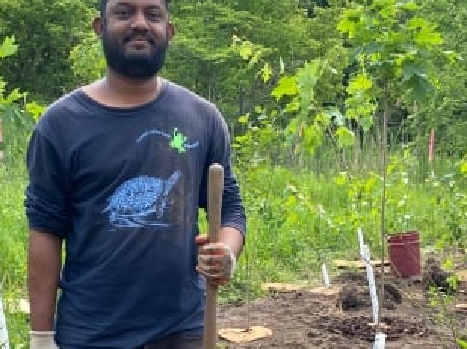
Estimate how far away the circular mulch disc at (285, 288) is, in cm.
714.5
